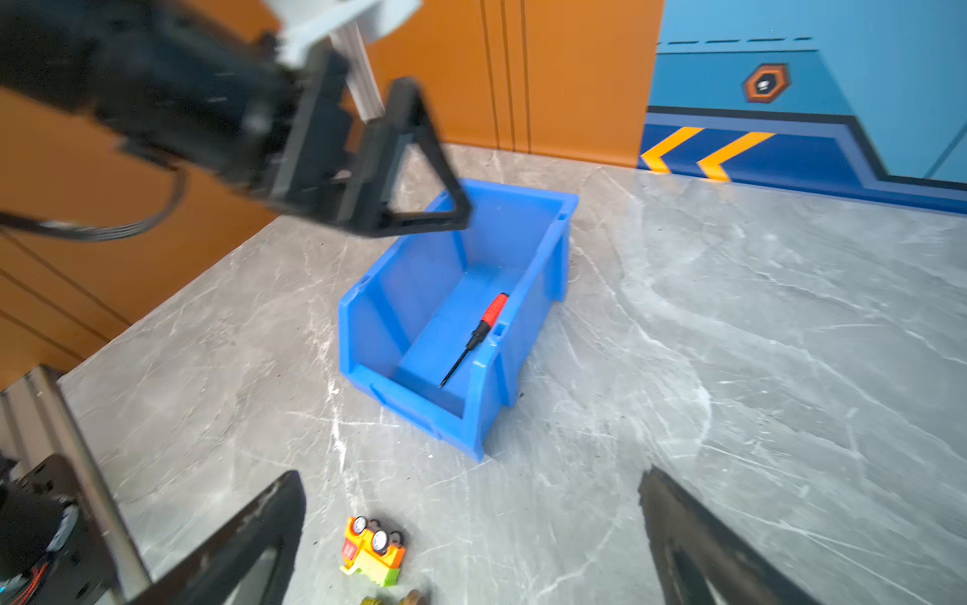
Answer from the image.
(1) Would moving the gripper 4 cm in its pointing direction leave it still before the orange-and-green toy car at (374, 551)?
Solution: yes
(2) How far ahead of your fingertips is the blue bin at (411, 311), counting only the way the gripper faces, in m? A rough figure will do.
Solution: 0.27
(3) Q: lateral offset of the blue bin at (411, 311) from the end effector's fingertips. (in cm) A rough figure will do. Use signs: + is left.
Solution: +7
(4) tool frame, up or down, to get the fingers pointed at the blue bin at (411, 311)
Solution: down
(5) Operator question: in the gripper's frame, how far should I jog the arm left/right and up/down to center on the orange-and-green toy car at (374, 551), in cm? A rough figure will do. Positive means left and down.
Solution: [+7, +19]
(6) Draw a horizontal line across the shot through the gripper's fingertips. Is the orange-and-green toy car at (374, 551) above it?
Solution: no
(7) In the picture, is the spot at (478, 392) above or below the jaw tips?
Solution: above
